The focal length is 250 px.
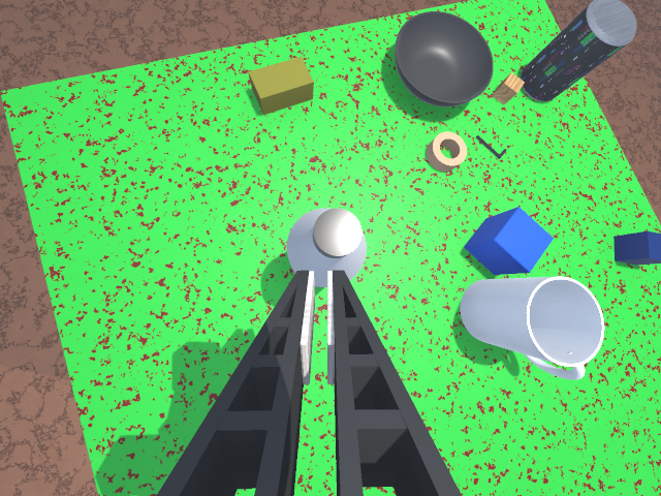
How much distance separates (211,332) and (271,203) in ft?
0.604

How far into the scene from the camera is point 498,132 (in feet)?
1.359

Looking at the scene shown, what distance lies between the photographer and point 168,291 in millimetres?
317

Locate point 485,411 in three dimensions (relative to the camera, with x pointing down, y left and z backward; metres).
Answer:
(0.223, -0.212, -0.343)

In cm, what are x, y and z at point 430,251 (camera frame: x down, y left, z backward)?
(0.5, -14.6, -36.8)

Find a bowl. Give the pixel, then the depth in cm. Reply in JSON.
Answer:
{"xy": [442, 59], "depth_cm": 41.7}

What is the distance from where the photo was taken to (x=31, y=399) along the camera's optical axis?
41.36 inches

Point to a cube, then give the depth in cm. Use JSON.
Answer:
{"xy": [508, 88], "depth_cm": 40.0}

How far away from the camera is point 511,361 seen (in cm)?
35.8

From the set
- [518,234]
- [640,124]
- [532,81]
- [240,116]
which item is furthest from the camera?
[640,124]

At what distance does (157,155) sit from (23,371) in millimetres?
1437

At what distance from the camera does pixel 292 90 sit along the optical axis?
347 mm

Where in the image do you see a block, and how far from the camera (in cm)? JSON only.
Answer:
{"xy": [509, 243], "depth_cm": 31.8}

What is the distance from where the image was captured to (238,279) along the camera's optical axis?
329 mm

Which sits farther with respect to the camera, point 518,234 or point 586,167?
point 586,167

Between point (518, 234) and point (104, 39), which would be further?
point (104, 39)

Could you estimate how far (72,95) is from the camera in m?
0.339

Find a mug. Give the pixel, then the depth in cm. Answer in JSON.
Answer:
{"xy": [552, 318], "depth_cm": 31.6}

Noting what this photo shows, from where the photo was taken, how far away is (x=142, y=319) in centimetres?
30.8

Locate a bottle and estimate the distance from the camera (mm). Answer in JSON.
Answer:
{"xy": [331, 240], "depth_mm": 153}

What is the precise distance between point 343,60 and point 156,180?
0.333 meters

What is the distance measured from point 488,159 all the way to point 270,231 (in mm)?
361

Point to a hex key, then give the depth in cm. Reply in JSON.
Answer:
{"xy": [491, 149], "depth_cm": 40.4}
